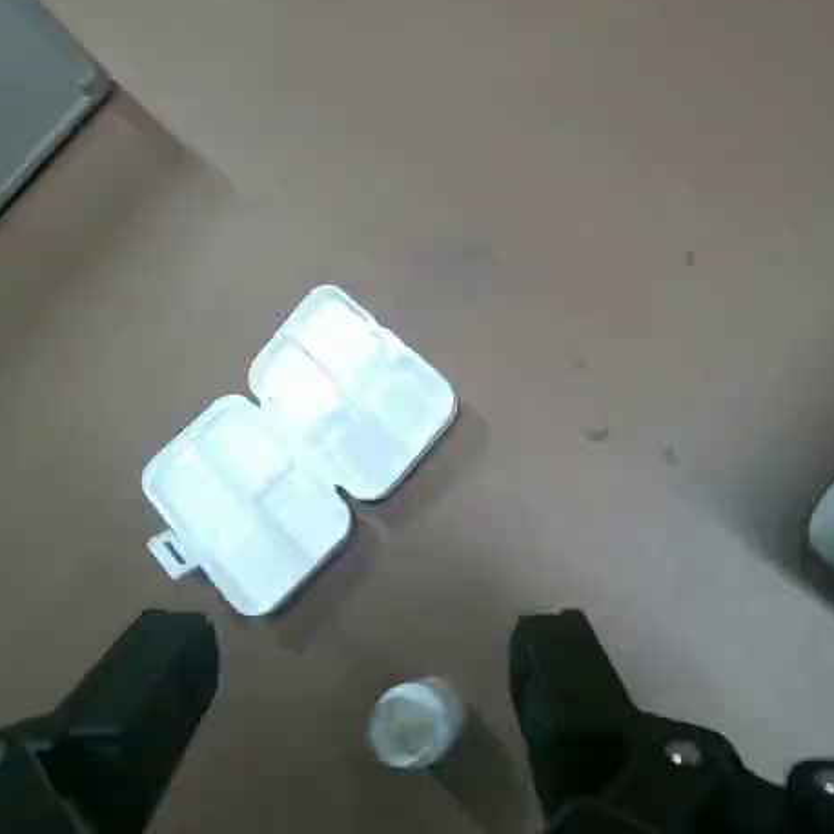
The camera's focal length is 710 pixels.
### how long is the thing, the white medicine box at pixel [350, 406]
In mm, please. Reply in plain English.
In the real world, the longest dimension of the white medicine box at pixel [350, 406] is about 163 millimeters.

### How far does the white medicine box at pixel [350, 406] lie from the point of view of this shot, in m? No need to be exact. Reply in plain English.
The estimated depth of the white medicine box at pixel [350, 406] from the camera is 0.37 meters.

